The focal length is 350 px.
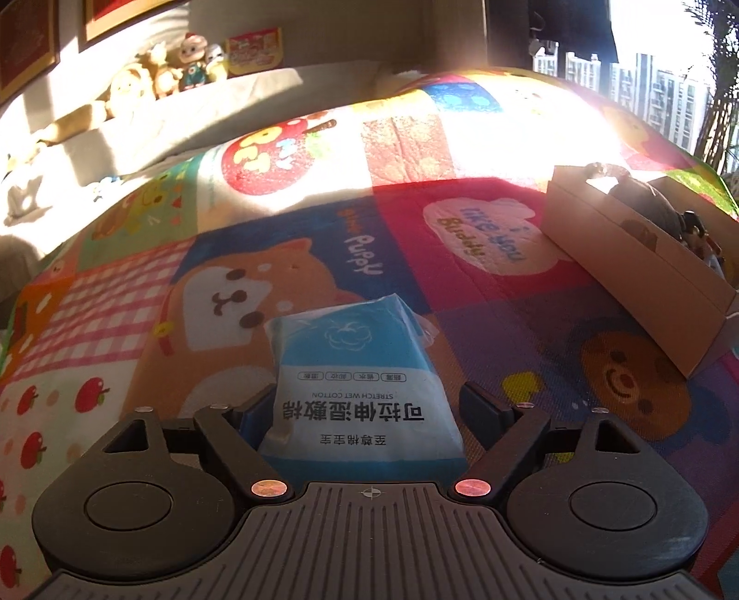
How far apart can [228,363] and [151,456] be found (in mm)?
129

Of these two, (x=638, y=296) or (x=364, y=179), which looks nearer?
(x=638, y=296)

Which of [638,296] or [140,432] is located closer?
[140,432]

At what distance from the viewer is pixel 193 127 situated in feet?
3.731

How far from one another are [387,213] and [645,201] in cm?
24.6

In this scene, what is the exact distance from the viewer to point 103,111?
1076 mm

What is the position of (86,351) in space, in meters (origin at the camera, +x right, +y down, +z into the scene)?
(-0.222, 0.037, 0.200)

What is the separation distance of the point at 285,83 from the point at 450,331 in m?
1.314

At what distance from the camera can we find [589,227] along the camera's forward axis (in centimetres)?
22.5

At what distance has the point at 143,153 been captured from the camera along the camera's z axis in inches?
45.18

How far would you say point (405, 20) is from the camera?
111.2cm

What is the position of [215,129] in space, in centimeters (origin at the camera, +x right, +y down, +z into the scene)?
(-61.8, -69.9, 115.1)

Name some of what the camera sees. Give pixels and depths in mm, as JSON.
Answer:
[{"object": "blue-and-white wet-cotton pack", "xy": [358, 393], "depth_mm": 113}, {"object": "cartoon-print mat", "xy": [485, 323], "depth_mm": 203}]

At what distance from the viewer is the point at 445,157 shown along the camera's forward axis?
363mm

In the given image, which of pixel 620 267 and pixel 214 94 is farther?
pixel 214 94

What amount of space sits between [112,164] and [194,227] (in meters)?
1.370

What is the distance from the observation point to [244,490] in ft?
0.193

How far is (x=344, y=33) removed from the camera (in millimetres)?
1145
